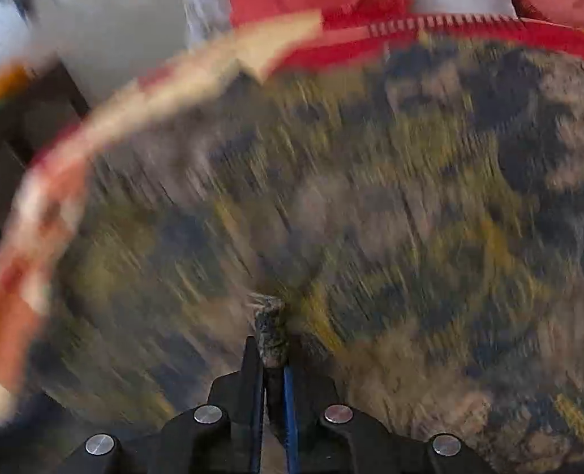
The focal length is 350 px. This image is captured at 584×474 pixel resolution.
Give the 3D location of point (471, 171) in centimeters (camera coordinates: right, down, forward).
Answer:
(8.2, -3.1, 14.3)

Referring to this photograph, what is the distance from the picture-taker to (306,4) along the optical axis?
51.8cm

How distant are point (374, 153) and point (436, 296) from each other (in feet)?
0.260

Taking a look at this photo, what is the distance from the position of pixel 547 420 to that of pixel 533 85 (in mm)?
162

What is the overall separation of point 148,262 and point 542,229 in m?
0.201

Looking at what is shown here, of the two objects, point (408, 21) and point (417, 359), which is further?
point (408, 21)

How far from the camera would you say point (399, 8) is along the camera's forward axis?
45.2 cm

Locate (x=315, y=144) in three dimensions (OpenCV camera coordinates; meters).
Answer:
(0.013, -0.051, 0.187)

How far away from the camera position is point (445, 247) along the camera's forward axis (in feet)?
0.443

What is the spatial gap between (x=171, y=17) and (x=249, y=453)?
1386 mm

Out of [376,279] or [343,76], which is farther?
[343,76]

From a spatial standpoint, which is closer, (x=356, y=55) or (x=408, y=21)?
(x=356, y=55)

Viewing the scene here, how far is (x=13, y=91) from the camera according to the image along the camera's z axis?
3.584ft

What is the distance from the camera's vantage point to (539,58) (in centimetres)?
15.2

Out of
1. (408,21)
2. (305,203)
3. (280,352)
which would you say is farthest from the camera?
(408,21)

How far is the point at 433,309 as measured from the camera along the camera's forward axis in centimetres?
12.5

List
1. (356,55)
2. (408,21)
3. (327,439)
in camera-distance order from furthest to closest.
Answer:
(408,21), (356,55), (327,439)

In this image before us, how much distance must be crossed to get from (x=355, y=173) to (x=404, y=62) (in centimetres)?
9.1

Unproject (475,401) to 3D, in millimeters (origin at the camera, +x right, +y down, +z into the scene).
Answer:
(64, 56, 99)

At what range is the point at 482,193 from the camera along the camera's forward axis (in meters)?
0.137

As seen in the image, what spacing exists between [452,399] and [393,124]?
0.134 metres

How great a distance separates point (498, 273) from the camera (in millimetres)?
120

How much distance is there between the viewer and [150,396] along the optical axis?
0.476ft
